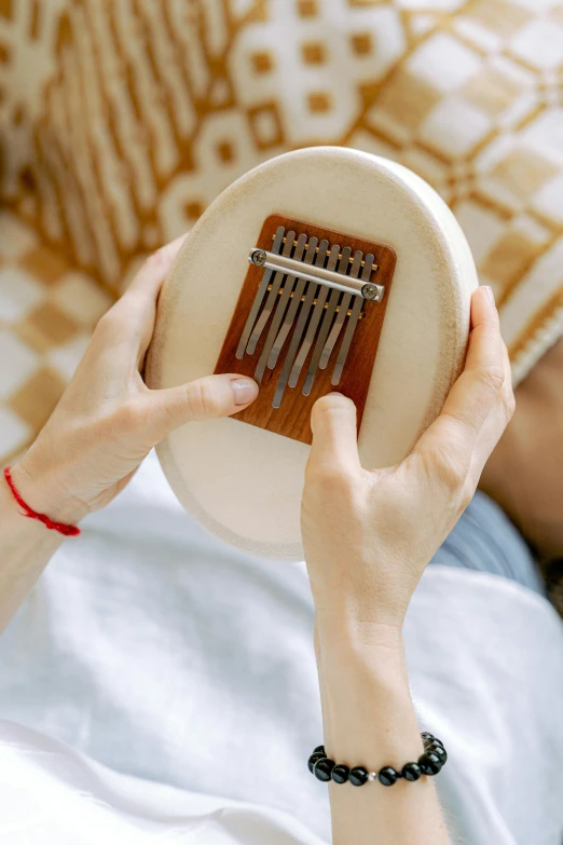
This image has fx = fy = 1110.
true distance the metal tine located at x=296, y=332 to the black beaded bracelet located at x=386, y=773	21 centimetres
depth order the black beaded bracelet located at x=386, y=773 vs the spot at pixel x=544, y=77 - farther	The spot at pixel x=544, y=77
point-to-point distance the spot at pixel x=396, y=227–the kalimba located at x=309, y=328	7 centimetres
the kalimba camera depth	55 centimetres
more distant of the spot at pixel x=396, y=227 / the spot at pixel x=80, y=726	The spot at pixel x=80, y=726
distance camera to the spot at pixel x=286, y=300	56 centimetres
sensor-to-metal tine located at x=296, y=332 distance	56 centimetres
